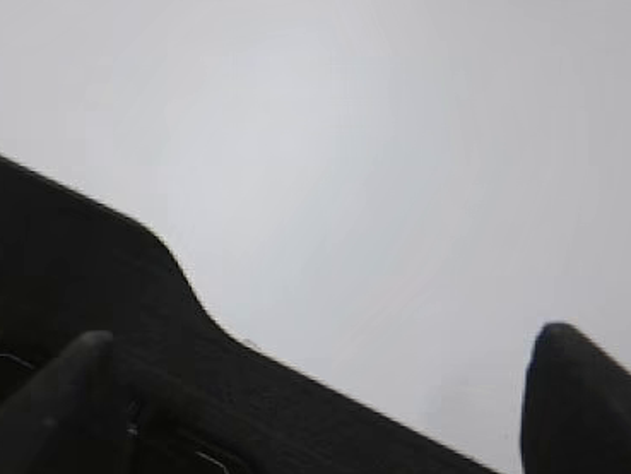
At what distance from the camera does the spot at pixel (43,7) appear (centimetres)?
34.7 cm
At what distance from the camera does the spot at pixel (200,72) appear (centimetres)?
33.7 cm
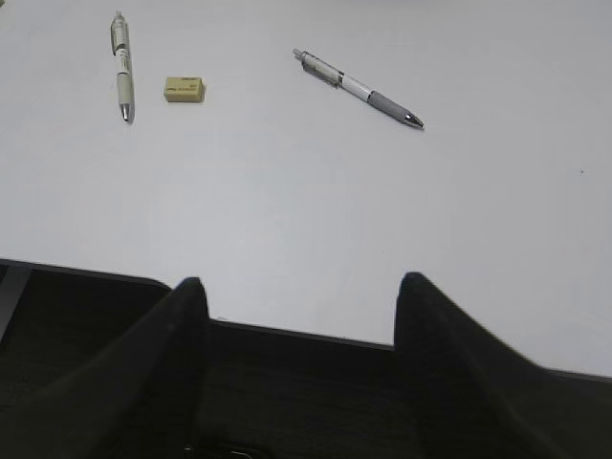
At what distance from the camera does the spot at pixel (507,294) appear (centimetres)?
33.4 cm
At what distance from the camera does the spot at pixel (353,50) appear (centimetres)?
45.2 cm
